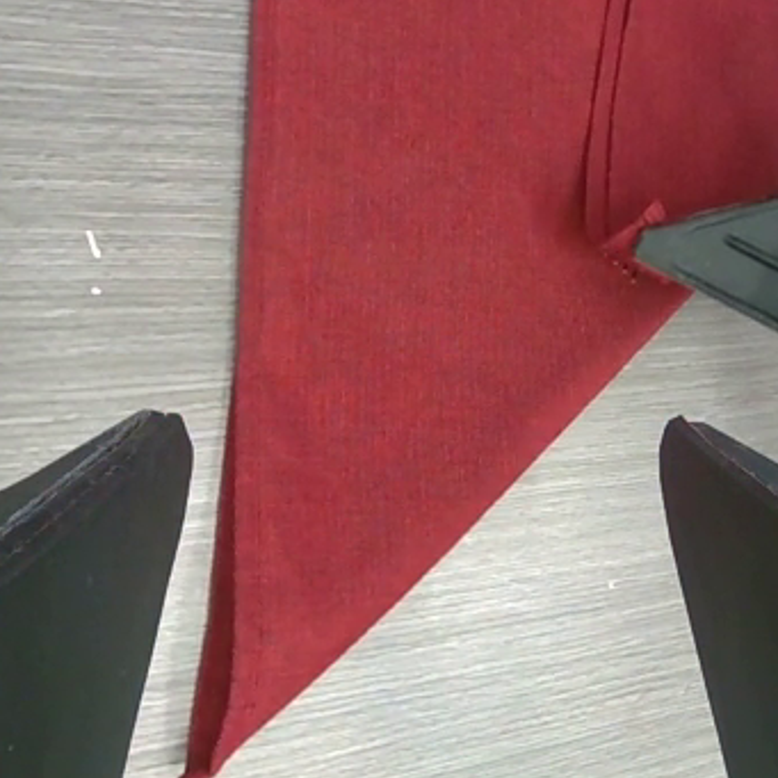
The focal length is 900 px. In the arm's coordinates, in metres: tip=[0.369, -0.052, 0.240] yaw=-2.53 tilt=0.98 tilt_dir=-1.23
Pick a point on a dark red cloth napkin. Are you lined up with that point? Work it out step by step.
Dark red cloth napkin: pixel (544, 30)
Where the gripper would land if it went straight down: (223, 393)
Gap right in the picture ≈ 0.141 m
Gap up in the picture ≈ 0.163 m
Picture right, in the arm's axes = (cos(yaw), sin(yaw)) = (cos(-2.53), sin(-2.53)) = (-0.819, -0.574)
Picture up, in the arm's axes = (-sin(yaw), cos(yaw)) = (0.574, -0.819)
Move = gap right × picture right + gap up × picture up = 0.141 × (-0.819, -0.574) + 0.163 × (0.574, -0.819) = (-0.022, -0.214) m
New position = tip + move = (0.369, -0.052) + (-0.022, -0.214) = (0.347, -0.266) m
Distance to move = √((-0.022)² + (-0.214)²) = 0.215 m
Lined up (within 0.02 m)? 0.215 ≥ 0.02, so no
